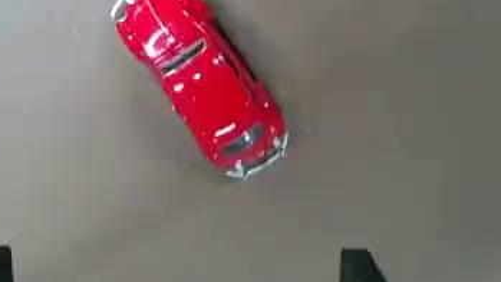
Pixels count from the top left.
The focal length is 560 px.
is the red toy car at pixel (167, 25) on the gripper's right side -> no
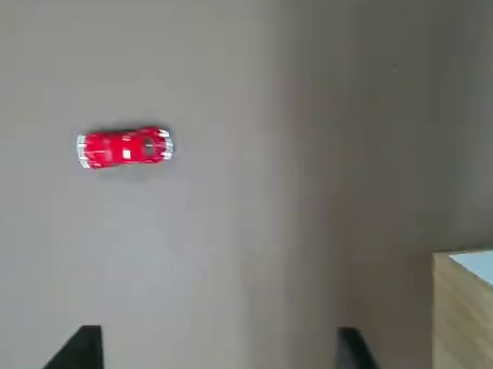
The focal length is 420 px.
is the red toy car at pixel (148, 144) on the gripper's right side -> no
